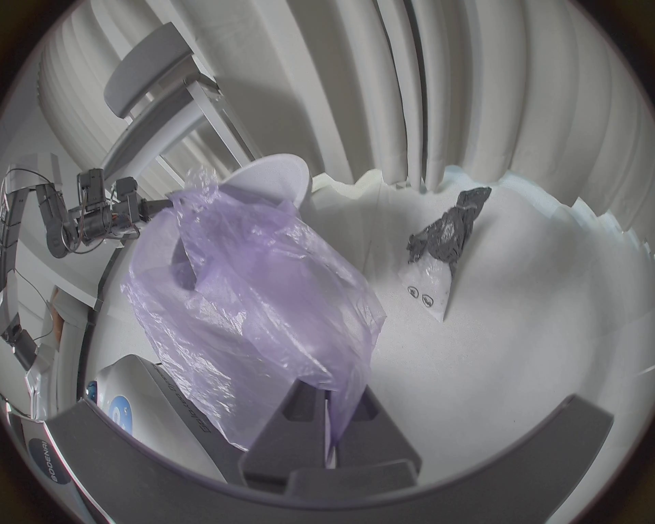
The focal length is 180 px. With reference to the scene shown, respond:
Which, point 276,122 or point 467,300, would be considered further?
point 276,122

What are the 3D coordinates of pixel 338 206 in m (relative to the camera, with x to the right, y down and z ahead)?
(0.030, -0.157, 0.483)

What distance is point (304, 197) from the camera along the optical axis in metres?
0.155

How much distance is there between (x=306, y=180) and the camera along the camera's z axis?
0.169 m

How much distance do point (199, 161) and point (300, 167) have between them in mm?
824

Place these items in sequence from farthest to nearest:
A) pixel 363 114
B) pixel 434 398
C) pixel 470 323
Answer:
pixel 363 114 → pixel 470 323 → pixel 434 398

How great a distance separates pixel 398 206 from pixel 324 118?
0.919 ft

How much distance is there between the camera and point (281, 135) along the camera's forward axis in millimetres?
422

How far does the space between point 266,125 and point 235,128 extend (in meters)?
0.094

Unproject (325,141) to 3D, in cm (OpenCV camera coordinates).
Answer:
(-0.5, -32.1, 41.1)

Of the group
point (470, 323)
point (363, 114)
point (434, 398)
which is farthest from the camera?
point (363, 114)

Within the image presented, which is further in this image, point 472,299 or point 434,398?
point 472,299

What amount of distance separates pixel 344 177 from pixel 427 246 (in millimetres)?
329

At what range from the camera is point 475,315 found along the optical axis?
249mm

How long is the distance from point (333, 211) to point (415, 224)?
0.727ft

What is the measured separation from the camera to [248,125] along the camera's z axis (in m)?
0.365

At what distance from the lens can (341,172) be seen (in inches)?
18.14

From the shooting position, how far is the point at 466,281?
0.922ft

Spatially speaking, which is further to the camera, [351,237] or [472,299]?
[351,237]

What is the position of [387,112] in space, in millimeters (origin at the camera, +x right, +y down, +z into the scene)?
(119, -300, 276)

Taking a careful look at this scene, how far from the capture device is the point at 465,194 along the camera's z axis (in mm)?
196

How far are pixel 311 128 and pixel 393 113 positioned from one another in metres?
0.234

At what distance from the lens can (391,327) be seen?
0.293 m
